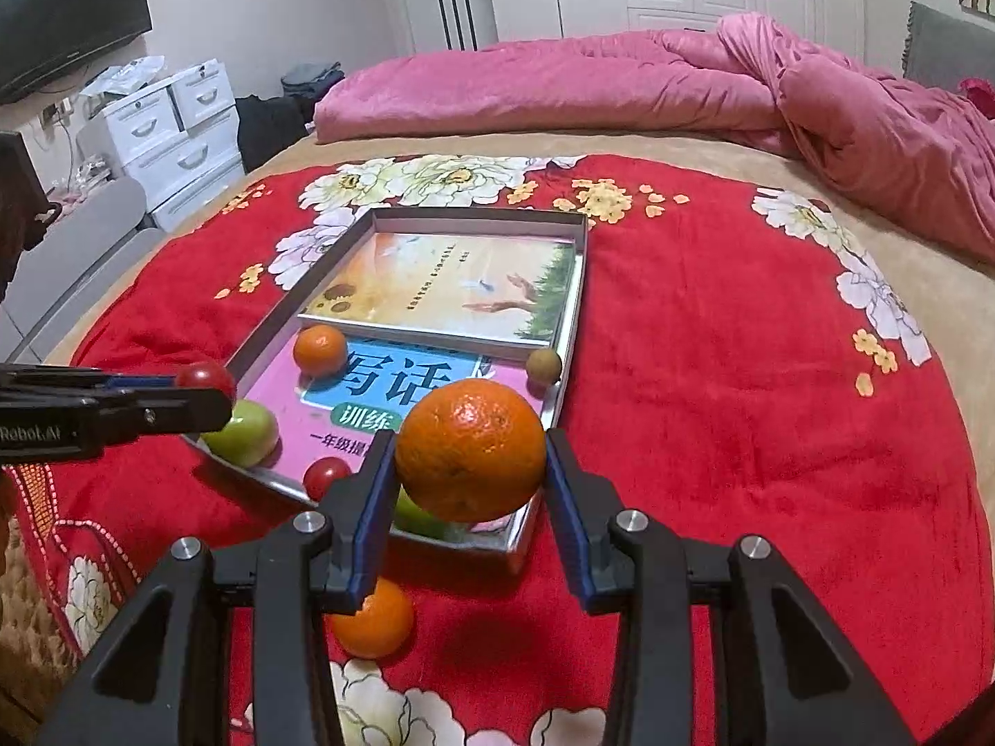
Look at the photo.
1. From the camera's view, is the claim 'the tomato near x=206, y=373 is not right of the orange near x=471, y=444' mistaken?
no
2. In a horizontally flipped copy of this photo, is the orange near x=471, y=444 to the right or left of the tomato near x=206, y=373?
left
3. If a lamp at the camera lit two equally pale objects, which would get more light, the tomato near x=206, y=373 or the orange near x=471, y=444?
the orange
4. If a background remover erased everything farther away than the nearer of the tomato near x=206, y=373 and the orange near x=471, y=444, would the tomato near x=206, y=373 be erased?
yes
